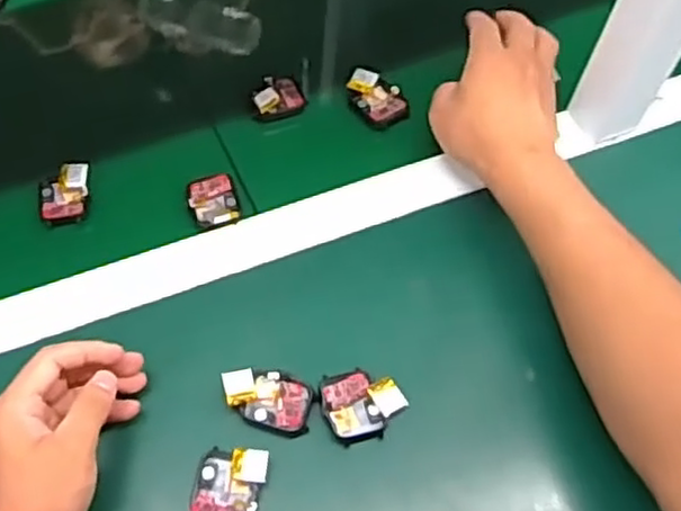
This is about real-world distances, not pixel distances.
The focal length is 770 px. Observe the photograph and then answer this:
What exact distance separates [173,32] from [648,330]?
0.92 metres

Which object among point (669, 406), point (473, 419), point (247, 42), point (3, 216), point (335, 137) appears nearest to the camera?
point (669, 406)

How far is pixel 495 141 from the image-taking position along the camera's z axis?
0.53 meters

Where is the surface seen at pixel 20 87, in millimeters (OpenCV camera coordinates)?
(-531, -280, 1228)

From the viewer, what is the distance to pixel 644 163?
2.097ft

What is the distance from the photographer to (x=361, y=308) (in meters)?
0.52

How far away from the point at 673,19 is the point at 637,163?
5.24 inches

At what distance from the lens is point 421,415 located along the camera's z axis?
0.49 meters

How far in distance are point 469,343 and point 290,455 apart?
136 mm

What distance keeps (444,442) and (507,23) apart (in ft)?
1.04

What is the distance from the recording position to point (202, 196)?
1.864 feet

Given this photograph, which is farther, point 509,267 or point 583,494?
point 509,267

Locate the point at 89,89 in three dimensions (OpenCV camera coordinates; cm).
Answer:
(-45.5, -30.1, 135.5)

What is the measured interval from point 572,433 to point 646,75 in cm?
25.9

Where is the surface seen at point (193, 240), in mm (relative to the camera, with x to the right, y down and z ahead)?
(-108, -11, 549)

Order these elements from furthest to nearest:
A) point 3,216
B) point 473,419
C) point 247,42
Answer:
point 247,42 > point 3,216 > point 473,419

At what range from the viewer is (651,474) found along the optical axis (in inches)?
17.20

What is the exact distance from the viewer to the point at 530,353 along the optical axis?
50.6cm

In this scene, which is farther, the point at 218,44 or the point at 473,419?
the point at 218,44

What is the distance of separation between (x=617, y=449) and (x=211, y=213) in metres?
0.31

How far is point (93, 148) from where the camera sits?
1388 mm

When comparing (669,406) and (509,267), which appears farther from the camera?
(509,267)

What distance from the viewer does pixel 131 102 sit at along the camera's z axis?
1.38 m
